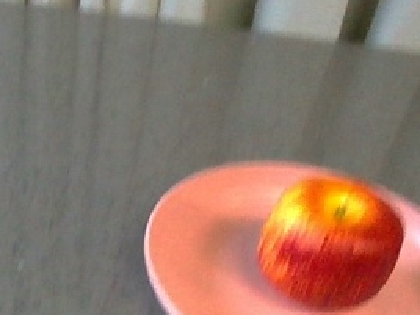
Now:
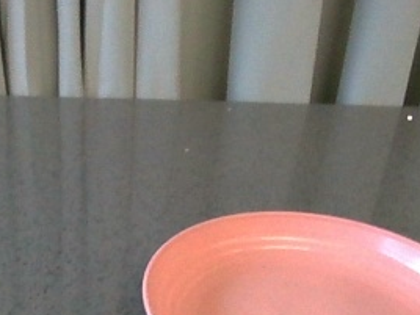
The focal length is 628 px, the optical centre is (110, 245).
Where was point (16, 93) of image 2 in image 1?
[35, 0]
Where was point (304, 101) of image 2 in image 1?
[332, 38]
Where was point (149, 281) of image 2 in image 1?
[154, 229]
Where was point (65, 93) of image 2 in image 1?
[85, 5]
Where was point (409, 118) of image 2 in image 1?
out of view
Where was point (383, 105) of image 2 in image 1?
[413, 50]
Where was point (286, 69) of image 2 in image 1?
[318, 3]
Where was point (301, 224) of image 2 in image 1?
hidden
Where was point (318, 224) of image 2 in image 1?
hidden
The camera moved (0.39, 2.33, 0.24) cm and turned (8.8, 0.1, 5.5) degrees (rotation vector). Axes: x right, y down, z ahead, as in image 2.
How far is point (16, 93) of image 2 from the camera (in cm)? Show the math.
Match in image 1: (35, 0)
Lens distortion: small
With the camera's turn undone = (35, 0) rotated by (-8.8, -0.1, -5.5) degrees = (20, 113)
Shift in y = 113 - 93 = 20 px
Pixels from centre = 113 - 245 = -132 px
Depth = (focal length × move down - pixels from centre × move ahead) / shift = (628 × 2.33 - (-132) × 0.24) / 20 = (1463.24 - (-31.68)) / 20 = 1494.92 / 20 = 74.7 cm
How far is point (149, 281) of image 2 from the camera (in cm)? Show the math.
Match in image 1: (154, 229)
Lens distortion: small
With the camera's turn undone = (154, 229) rotated by (-8.8, -0.1, -5.5) degrees = (156, 322)
Shift in y = 322 - 281 = 41 px
Pixels from centre = 322 - 245 = 77 px
Depth = (focal length × move down - pixels from centre × move ahead) / shift = (628 × 2.33 - 77 × 0.24) / 41 = (1463.24 - 18.48) / 41 = 1444.76 / 41 = 35.2 cm
